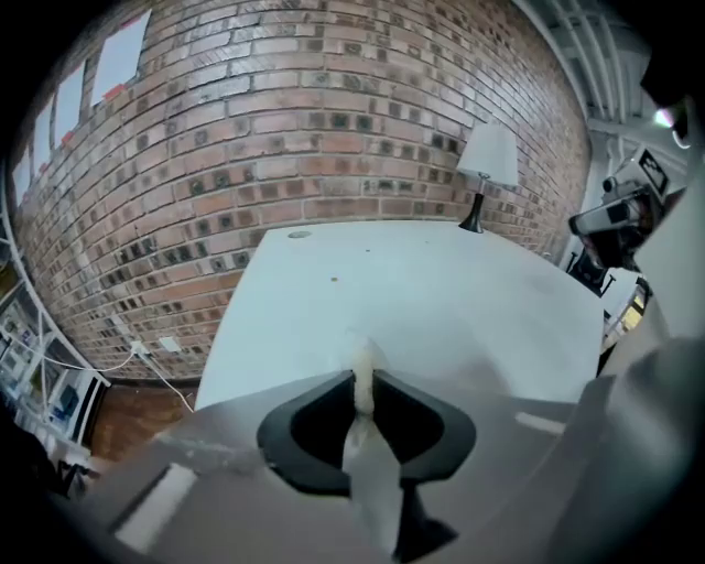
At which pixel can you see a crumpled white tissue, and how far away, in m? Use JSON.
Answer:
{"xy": [358, 358], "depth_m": 0.116}

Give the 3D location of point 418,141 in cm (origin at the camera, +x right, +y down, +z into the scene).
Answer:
(19.2, -46.5, 40.7)

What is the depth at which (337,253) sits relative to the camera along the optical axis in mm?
291

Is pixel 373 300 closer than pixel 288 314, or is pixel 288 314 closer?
pixel 288 314

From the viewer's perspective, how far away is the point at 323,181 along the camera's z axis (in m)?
0.413

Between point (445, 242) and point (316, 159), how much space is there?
400 millimetres

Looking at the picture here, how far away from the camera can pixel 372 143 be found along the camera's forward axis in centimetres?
38.6

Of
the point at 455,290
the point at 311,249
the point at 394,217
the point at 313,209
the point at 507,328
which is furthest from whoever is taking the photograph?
the point at 394,217

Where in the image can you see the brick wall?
(310, 133)

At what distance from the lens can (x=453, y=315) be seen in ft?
0.558

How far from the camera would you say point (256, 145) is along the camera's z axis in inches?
12.03

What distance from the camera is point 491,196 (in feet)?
1.984

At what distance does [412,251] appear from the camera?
1.026 feet

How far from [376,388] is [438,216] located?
0.677 m

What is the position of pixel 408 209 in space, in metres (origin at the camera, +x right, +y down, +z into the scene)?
(0.178, -0.276, 0.537)

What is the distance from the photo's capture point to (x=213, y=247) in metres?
0.402

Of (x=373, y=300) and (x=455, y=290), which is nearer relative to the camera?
(x=373, y=300)

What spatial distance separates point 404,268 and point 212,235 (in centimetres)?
52.9

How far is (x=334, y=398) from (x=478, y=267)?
0.326 meters
